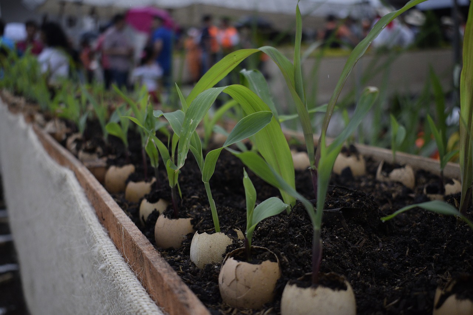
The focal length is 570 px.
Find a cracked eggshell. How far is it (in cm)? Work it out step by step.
Location: (248, 281)
Opposite edges: (218, 284), (278, 278)
Size in the image = √((278 - 218)² + (284 - 278)²) = 60 px
True size ≈ 4.4 cm
Depth = focal length × true size / size in the image = 570 × 4.4 / 60 = 41.8 cm
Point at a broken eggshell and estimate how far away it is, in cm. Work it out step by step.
Location: (319, 299)
Opposite edges: (281, 301), (354, 296)
Size in the image = √((354 - 281)² + (301 - 296)²) = 73 px
True size ≈ 4.9 cm
Depth = focal length × true size / size in the image = 570 × 4.9 / 73 = 38.3 cm
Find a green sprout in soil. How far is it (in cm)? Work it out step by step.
Location: (258, 211)
Opposite edges: (246, 171), (251, 259)
Size in the image = √((251 - 246)² + (259 - 171)²) = 88 px
True size ≈ 6.5 cm
Depth = focal length × true size / size in the image = 570 × 6.5 / 88 = 42.1 cm
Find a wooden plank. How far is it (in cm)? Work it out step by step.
Location: (388, 157)
Opposite edges: (284, 131), (459, 173)
Size in the image = √((459 - 284)² + (173 - 131)²) = 180 px
True size ≈ 23.5 cm
Depth = focal length × true size / size in the image = 570 × 23.5 / 180 = 74.4 cm
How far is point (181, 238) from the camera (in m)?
0.518
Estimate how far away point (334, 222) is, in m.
0.488
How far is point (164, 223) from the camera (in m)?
0.522
